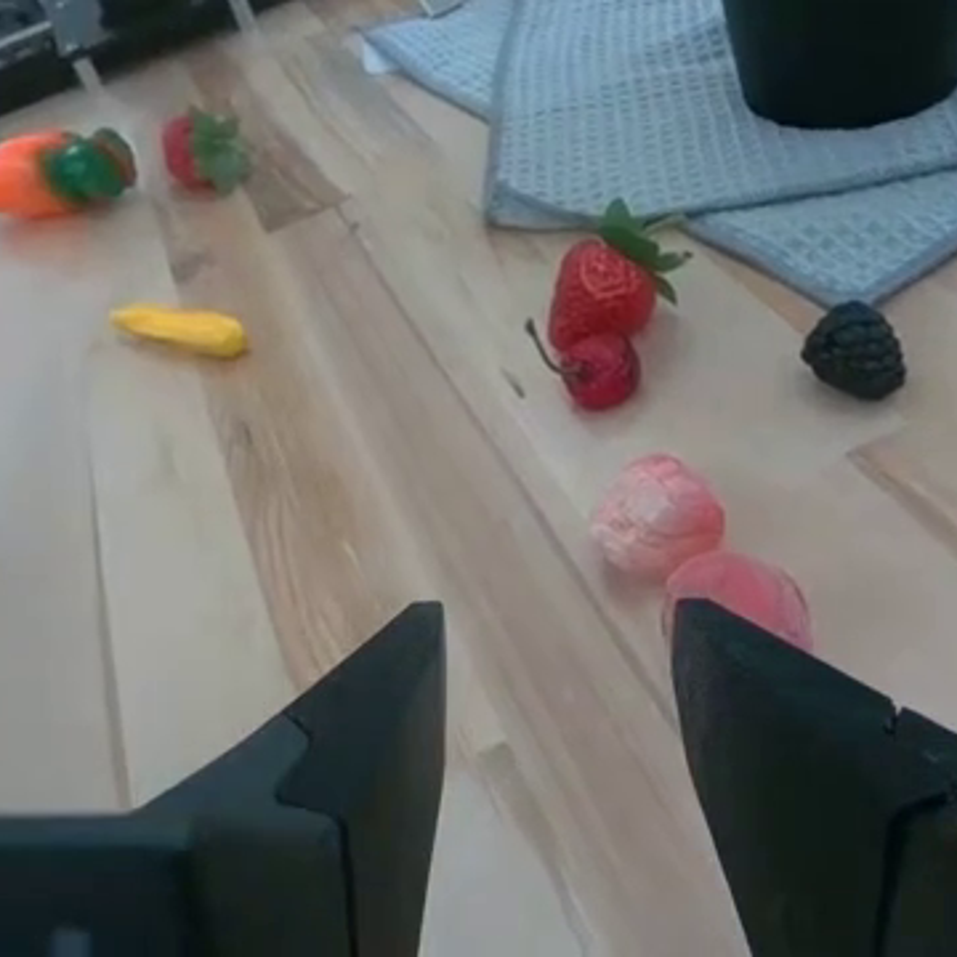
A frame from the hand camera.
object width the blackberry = 2.6 centimetres.
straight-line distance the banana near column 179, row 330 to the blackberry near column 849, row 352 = 23.0 centimetres.
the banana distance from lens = 32.0 centimetres.
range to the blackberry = 22.8 centimetres.
